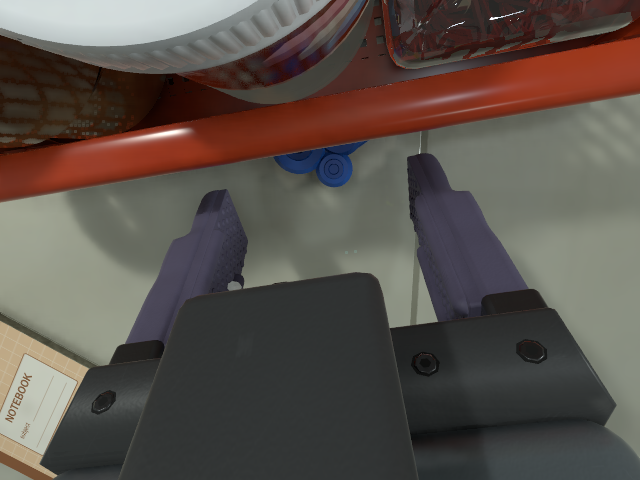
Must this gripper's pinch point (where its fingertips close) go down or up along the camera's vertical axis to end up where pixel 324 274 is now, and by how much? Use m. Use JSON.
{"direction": "down", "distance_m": 0.035}

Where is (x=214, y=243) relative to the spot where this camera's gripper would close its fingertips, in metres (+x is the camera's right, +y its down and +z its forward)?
(-0.035, 0.017, -0.032)

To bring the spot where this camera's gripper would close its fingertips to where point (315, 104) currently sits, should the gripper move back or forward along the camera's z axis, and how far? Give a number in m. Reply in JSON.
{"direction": "back", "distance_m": 0.055}

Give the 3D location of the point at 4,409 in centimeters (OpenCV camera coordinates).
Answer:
(-20.0, 10.7, 24.2)

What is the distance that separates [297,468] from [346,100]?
0.09 meters

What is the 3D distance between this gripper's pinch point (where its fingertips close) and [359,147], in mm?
51

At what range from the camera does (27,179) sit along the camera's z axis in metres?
0.11

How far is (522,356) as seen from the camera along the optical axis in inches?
2.53

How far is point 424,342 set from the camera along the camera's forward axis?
70 mm

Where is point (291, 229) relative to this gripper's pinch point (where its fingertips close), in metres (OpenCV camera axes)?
(-0.016, 0.010, 0.048)

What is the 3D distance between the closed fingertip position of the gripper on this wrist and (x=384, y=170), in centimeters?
5.3

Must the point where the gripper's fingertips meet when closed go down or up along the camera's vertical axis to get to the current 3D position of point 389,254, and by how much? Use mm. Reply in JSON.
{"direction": "down", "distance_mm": 24}

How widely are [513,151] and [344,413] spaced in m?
0.18

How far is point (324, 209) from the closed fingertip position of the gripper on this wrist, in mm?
45

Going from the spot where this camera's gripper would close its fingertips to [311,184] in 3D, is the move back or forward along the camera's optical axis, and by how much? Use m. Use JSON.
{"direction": "forward", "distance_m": 0.042}

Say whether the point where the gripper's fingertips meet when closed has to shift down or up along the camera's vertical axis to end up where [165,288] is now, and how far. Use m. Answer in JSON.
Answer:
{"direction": "down", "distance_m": 0.030}

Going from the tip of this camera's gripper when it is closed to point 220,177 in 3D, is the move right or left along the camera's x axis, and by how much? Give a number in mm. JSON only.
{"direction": "left", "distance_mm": 53}

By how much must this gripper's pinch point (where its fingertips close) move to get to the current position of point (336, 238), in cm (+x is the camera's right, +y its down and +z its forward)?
(0.8, 1.5, 4.8)

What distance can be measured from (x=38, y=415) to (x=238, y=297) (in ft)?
0.88

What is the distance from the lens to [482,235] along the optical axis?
4.04 inches
